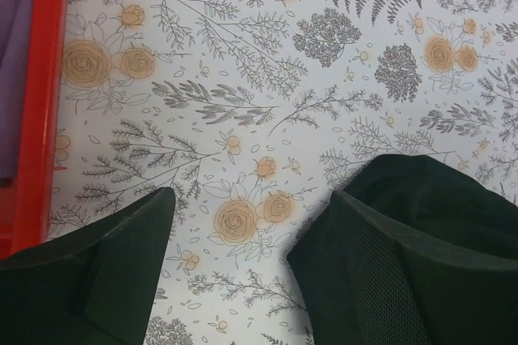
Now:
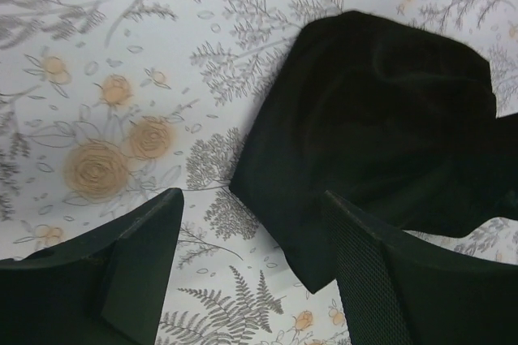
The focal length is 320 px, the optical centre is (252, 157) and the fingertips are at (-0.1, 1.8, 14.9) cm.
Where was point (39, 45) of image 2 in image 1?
[229, 126]
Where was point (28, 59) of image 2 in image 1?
[220, 134]
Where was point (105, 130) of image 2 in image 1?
[250, 193]
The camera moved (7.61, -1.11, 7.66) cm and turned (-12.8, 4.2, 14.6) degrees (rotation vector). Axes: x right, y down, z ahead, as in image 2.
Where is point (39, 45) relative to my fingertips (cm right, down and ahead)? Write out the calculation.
Match in image 1: (229, 126)
Lens distortion: small
Without the rotation = (229, 126) rotated by (12.8, -4.2, -14.6) degrees = (187, 62)
Parallax in x = 187 − 39 = 148 px
Pixels from centre = 187 − 252 = -65 px
Depth = (focal length × move right − pixels from centre × move ahead) / parallax = (320 × 7.61 − (-65) × 7.66) / 148 = (2435.2 − (-497.9)) / 148 = 2933.1 / 148 = 19.8 cm
Right of the camera ≈ -13.4 cm
Down from the camera ≈ -7.1 cm
From the fingertips = (right, down, depth) − fingertips = (-13.4, -7.1, 19.8) − (-0.1, 1.8, 14.9) = (-13.3, -8.9, 4.9) cm
Between the fingers? no
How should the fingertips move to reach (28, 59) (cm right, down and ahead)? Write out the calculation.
Match in image 1: (220, 134)
Lens distortion: small
Without the rotation = (220, 134) rotated by (12.8, -4.2, -14.6) degrees = (180, 72)
Parallax in x = 180 − 28 = 152 px
Pixels from centre = 180 − 252 = -72 px
Depth = (focal length × move right − pixels from centre × move ahead) / parallax = (320 × 7.61 − (-72) × 7.66) / 152 = (2435.2 − (-551.52)) / 152 = 2986.72 / 152 = 19.6 cm
Right of the camera ≈ -13.9 cm
Down from the camera ≈ -6.1 cm
From the fingertips = (right, down, depth) − fingertips = (-13.9, -6.1, 19.6) − (-0.1, 1.8, 14.9) = (-13.8, -7.9, 4.7) cm
Between the fingers? no
